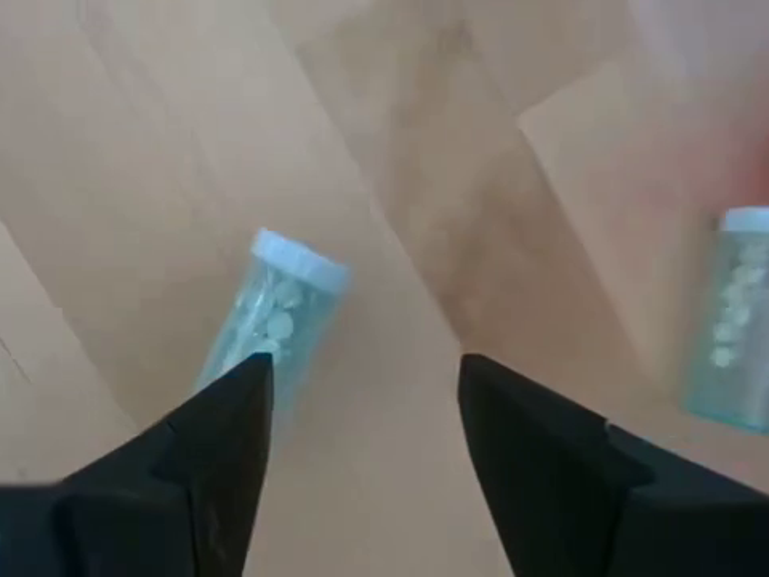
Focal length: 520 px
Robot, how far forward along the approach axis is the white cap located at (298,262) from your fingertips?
23 mm.
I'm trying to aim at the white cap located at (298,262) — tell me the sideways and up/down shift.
Left by 16 mm, then up by 18 mm.
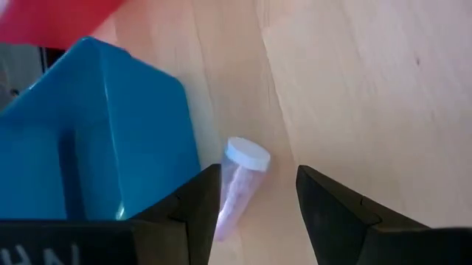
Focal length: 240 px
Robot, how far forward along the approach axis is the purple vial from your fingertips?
17 mm.
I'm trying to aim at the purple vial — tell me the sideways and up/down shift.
Left by 10 mm, then down by 17 mm.
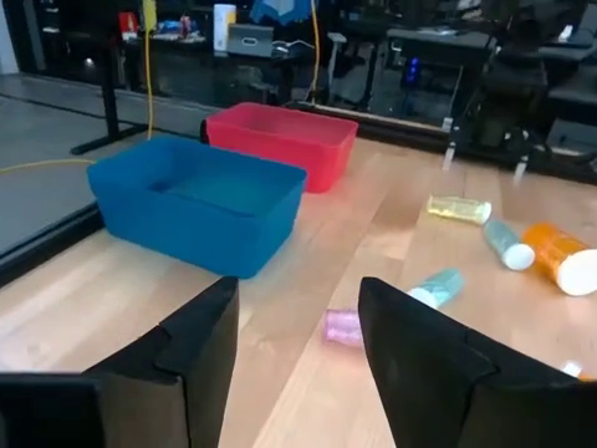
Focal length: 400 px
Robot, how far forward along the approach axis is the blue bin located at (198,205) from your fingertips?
218 mm.
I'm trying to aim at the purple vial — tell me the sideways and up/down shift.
Right by 47 mm, then down by 111 mm.
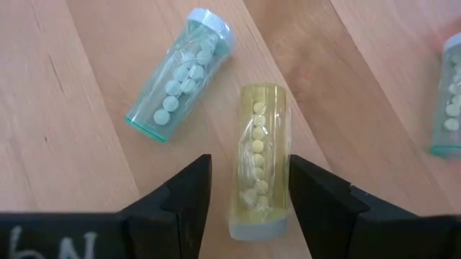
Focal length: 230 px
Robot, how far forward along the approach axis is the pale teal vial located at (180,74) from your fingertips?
10 mm.
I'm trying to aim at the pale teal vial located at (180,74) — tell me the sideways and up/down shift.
Left by 33 mm, then up by 42 mm.
